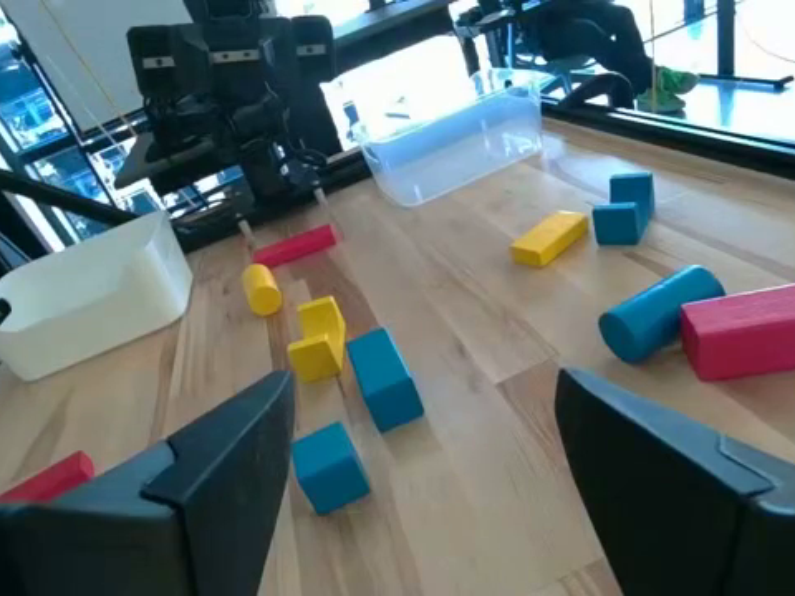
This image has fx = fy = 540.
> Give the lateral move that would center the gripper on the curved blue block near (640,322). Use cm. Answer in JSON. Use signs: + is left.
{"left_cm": -12.9}
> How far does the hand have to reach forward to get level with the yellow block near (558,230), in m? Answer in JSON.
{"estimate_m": 0.317}
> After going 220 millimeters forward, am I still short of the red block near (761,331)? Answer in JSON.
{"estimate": false}
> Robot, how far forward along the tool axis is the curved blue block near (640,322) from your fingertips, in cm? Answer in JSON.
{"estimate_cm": 17.0}
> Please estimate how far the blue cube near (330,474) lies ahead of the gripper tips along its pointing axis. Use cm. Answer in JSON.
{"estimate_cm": 12.8}
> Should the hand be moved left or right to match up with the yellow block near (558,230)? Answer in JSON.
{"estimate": "right"}
